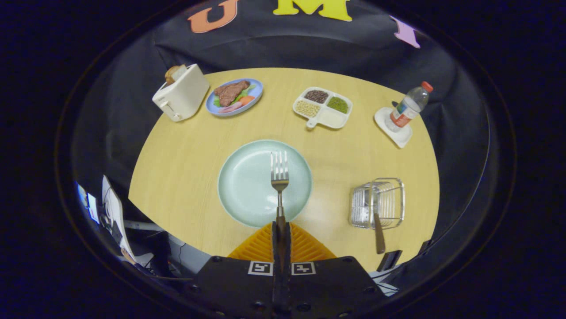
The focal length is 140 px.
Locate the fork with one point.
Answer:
(279, 177)

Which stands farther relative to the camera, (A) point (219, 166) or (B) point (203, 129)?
(B) point (203, 129)

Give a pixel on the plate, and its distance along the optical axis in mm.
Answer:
(247, 186), 296 mm

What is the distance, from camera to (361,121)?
0.369m

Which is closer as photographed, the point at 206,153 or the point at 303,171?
the point at 303,171

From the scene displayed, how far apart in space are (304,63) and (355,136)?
543mm

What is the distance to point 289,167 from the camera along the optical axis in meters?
0.312

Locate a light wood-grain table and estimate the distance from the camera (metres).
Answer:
(185,164), 0.323 metres

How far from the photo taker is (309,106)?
1.240 ft

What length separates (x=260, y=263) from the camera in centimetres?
6.4

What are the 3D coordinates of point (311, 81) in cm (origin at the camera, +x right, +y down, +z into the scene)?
(9.2, -35.2, 45.6)

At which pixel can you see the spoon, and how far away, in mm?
(379, 232), 154 mm

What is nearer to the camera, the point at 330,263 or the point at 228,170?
the point at 330,263

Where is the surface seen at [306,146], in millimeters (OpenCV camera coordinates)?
(47, -43, 342)

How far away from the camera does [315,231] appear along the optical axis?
10.15 inches

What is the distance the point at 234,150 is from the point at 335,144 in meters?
0.244

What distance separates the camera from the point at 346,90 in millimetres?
430

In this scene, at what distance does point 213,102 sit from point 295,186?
1.356ft

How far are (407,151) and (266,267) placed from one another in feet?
1.566

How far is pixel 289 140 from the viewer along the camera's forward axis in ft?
1.152

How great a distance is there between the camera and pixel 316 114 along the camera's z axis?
363mm
